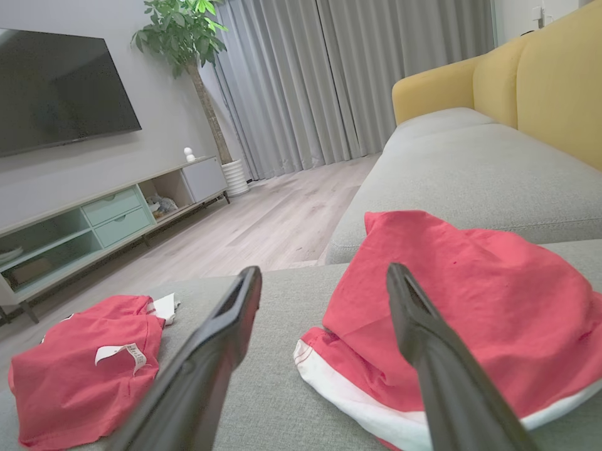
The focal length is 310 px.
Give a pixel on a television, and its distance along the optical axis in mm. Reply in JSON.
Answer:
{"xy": [24, 88], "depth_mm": 2000}

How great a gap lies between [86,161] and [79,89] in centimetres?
50.6

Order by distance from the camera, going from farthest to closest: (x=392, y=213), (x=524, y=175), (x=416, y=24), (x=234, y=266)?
(x=416, y=24), (x=234, y=266), (x=524, y=175), (x=392, y=213)

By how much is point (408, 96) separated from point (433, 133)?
1.240m

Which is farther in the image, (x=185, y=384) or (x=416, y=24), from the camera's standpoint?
(x=416, y=24)

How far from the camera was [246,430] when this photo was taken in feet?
0.708

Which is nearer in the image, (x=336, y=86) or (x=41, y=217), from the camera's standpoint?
(x=41, y=217)

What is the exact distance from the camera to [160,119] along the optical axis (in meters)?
3.021

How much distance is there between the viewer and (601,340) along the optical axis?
14.9 centimetres

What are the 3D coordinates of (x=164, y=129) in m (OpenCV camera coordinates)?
(-1.268, -0.888, 3.041)

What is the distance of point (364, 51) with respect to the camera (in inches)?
127.70

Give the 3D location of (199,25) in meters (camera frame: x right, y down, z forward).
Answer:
(-0.910, -1.809, 2.971)

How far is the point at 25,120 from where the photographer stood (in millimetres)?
1974

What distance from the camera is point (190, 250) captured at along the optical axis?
6.749 ft

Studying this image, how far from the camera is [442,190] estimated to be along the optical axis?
0.631m

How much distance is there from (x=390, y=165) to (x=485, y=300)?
2.935 ft

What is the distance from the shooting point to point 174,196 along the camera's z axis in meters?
2.824

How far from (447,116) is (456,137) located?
2.926ft
